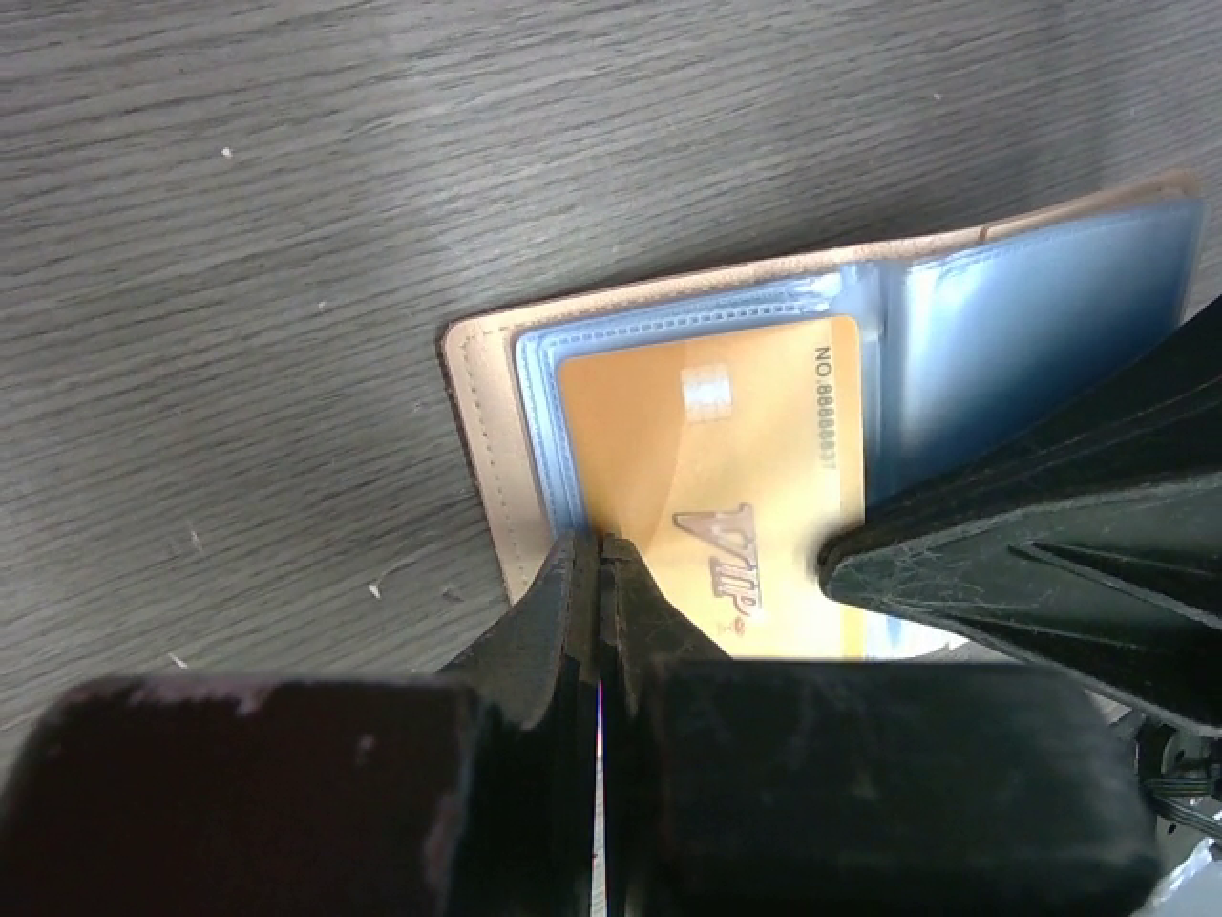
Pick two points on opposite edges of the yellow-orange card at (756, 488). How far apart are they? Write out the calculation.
True size ≈ 5.4 cm
Edge pixels: (582, 494), (861, 486)
Size in the image = √((861 - 582)² + (494 - 486)²) = 279 px
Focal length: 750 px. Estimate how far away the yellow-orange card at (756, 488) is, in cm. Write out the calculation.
Distance from the camera = focal length × true size / size in the image = 750 × 5.4 / 279 = 14.5 cm
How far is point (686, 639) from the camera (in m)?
0.092
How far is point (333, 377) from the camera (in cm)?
12.7
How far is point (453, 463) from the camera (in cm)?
14.1
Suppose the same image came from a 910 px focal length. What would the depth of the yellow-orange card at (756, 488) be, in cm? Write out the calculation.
Distance from the camera = focal length × true size / size in the image = 910 × 5.4 / 279 = 17.6 cm
